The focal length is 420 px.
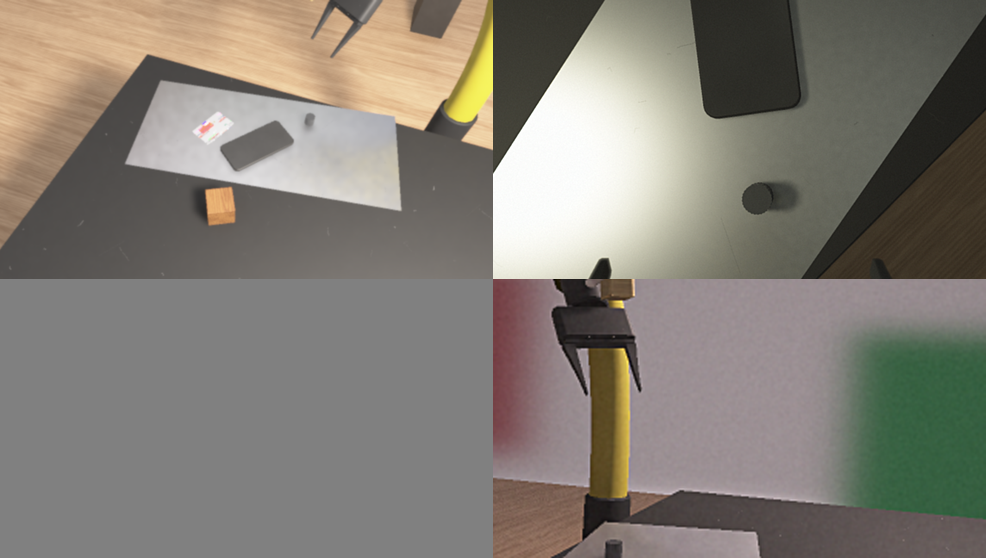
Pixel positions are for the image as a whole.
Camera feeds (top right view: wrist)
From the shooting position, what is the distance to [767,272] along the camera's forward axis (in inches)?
12.95

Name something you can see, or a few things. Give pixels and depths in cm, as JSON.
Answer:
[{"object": "cap", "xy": [757, 198], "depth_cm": 31.0}, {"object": "phone", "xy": [745, 50], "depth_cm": 32.8}]

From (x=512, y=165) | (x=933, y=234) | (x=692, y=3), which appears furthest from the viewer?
(x=933, y=234)

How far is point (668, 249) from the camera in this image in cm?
34.0

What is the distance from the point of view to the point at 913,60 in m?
0.319

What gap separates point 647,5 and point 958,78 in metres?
0.252

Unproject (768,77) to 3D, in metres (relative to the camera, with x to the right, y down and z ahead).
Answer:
(0.022, -0.048, 0.325)

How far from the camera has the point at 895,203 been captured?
0.978 m

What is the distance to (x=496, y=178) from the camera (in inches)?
14.28

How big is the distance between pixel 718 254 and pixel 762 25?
18.5 centimetres

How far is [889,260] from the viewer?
38.41 inches

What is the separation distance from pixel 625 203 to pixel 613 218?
0.016 meters

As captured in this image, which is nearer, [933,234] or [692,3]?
[692,3]

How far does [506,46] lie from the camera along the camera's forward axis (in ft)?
1.198

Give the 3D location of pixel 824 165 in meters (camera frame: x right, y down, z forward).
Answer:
(0.066, 0.021, 0.325)

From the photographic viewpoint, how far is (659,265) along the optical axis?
13.43 inches

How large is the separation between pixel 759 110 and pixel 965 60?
160 millimetres

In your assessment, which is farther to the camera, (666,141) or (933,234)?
(933,234)
